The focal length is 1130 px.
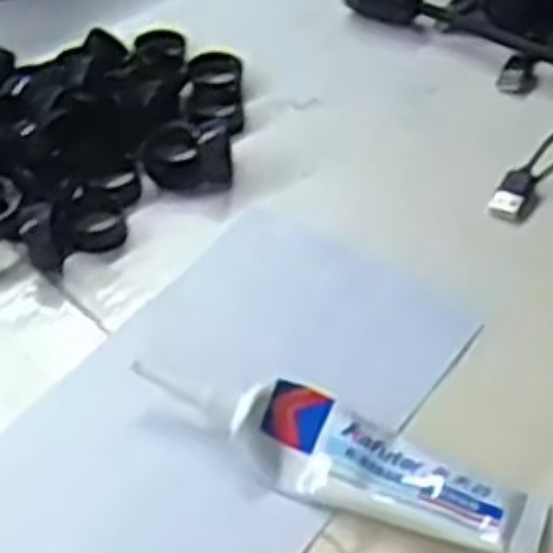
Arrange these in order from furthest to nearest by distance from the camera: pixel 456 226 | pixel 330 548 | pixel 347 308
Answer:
1. pixel 456 226
2. pixel 347 308
3. pixel 330 548

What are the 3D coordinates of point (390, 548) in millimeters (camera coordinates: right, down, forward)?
(38, 90, 391)

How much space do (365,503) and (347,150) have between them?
20.7cm

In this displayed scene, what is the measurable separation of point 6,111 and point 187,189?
9.5 centimetres

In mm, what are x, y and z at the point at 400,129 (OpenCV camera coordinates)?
(62, -74, 566)

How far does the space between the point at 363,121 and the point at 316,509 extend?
0.23 meters

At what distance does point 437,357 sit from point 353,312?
0.122 feet

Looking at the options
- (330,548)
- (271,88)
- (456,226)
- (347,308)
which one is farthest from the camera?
(271,88)

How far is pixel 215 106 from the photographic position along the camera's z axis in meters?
0.55

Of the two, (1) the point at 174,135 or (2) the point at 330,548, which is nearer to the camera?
(2) the point at 330,548

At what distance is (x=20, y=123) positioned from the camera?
51.5 cm

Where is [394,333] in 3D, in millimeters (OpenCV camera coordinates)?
(47, 23, 463)

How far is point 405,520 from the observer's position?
1.282ft

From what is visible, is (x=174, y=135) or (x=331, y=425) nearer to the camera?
(x=331, y=425)

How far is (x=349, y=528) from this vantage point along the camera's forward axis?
39.4 centimetres

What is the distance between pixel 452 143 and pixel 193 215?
0.14 meters

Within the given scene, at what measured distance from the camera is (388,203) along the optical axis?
52.9 centimetres

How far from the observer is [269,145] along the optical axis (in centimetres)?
55.0

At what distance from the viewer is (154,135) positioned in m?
0.53

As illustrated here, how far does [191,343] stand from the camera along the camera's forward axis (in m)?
0.43

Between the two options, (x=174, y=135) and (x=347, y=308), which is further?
(x=174, y=135)

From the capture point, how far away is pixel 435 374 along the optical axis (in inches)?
17.74

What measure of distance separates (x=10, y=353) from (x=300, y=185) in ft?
0.54
